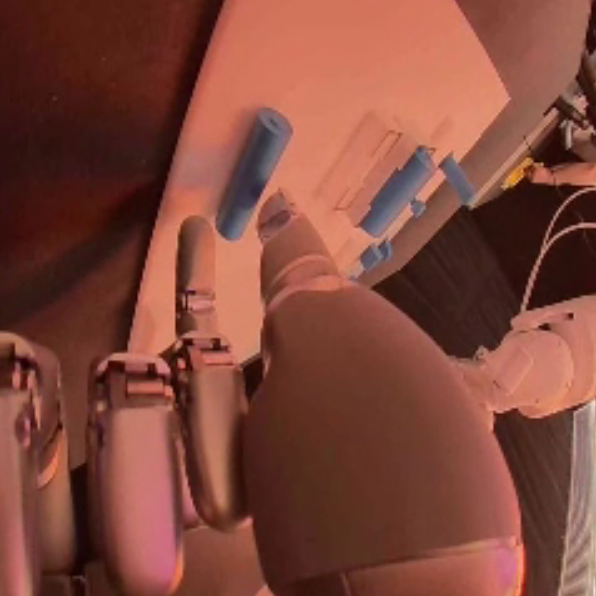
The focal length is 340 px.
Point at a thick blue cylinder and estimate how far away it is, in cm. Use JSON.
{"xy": [271, 133], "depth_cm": 10.8}
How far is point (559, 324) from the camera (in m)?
0.32
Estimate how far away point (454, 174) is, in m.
0.27
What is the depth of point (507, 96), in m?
0.27
